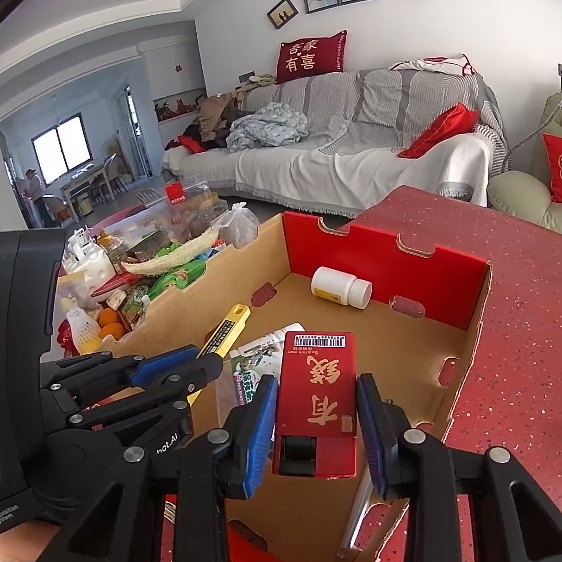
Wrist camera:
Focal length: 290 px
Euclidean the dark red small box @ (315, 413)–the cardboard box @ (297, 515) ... 12.3cm
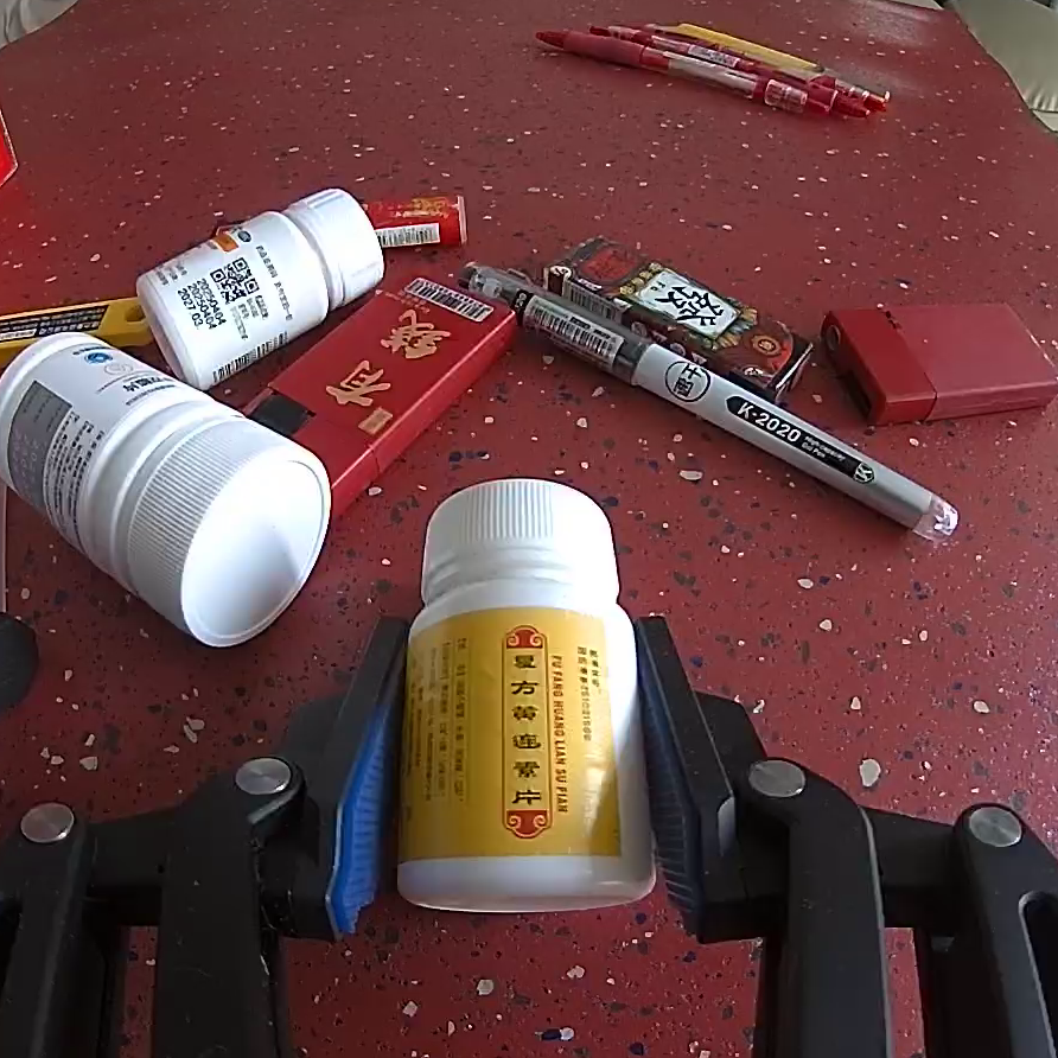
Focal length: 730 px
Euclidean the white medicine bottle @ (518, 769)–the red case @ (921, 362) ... 14.2cm
